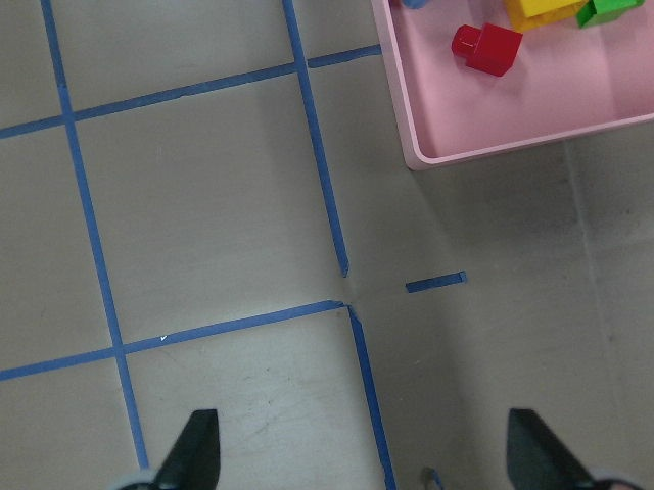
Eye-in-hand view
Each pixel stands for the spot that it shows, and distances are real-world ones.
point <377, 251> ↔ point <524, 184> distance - 16 cm
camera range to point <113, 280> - 48 cm
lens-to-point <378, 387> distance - 48 cm
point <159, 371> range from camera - 48 cm
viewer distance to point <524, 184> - 47 cm
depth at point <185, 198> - 48 cm
